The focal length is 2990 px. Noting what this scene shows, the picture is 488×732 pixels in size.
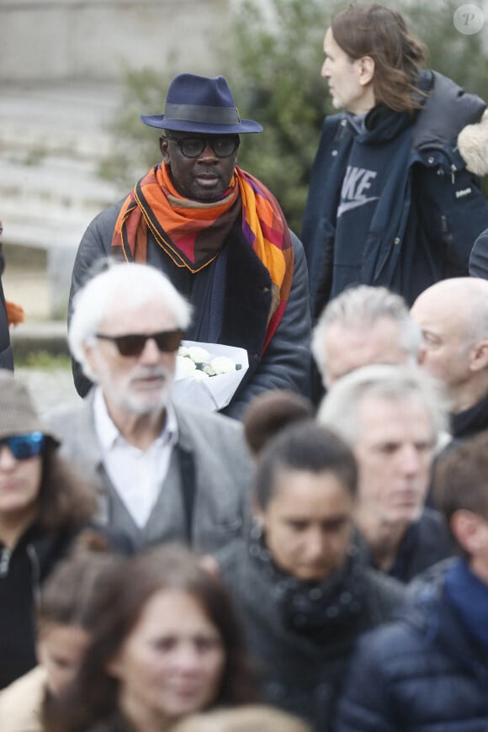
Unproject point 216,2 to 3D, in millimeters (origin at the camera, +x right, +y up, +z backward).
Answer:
(-361, 4808, -39562)

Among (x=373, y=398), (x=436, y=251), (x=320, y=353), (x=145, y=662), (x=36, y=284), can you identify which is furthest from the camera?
(x=36, y=284)

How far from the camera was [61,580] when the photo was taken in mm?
6348

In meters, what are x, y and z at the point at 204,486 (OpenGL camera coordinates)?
(-0.10, -0.31, -7.79)

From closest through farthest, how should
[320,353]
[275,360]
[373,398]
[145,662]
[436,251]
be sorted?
1. [145,662]
2. [373,398]
3. [320,353]
4. [275,360]
5. [436,251]

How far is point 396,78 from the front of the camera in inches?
503

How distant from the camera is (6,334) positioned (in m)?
12.5

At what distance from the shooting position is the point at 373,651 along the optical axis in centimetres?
610

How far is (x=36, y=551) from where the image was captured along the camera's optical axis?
7.16 meters

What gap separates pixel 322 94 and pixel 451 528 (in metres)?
14.5

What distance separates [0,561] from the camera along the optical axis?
7.16 meters

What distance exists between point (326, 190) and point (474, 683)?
24.8 feet

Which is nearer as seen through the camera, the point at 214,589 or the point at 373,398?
the point at 214,589

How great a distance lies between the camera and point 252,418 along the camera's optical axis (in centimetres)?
736

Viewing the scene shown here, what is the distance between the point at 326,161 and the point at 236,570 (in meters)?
7.33

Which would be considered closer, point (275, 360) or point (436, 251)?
point (275, 360)

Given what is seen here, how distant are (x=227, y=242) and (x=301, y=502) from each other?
476cm

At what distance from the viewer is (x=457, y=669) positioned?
6.10m

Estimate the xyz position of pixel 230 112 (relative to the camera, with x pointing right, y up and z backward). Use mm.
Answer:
(-48, 939, -11086)

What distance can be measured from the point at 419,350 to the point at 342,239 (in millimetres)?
4212

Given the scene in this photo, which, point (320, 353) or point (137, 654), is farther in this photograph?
point (320, 353)

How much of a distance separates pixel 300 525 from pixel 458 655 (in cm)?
45

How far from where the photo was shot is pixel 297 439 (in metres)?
6.50
